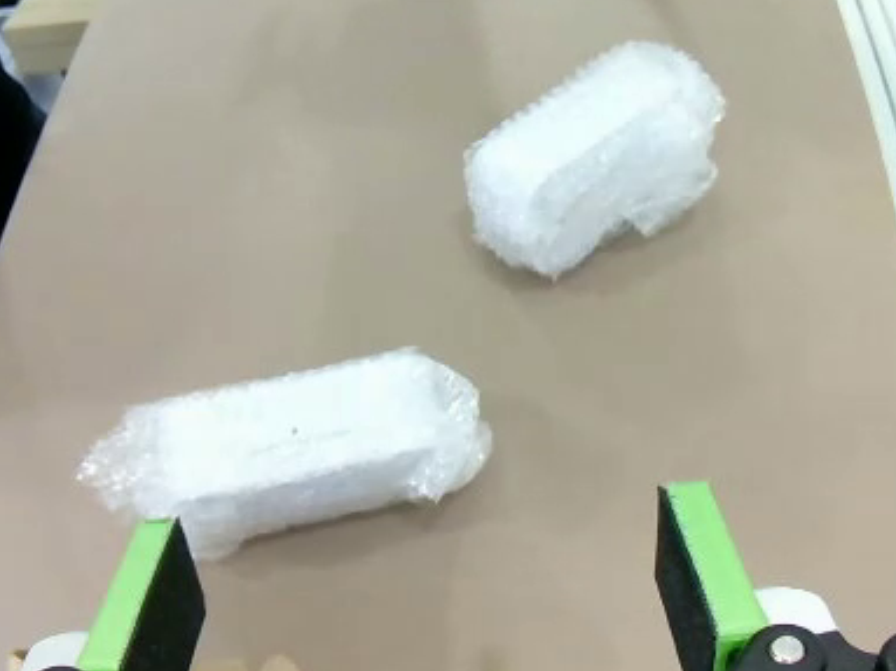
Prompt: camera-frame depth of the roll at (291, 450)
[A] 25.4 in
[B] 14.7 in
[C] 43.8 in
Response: B

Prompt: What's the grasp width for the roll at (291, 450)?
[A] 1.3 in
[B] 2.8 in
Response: B

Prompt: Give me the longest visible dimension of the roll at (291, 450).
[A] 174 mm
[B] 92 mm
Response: A

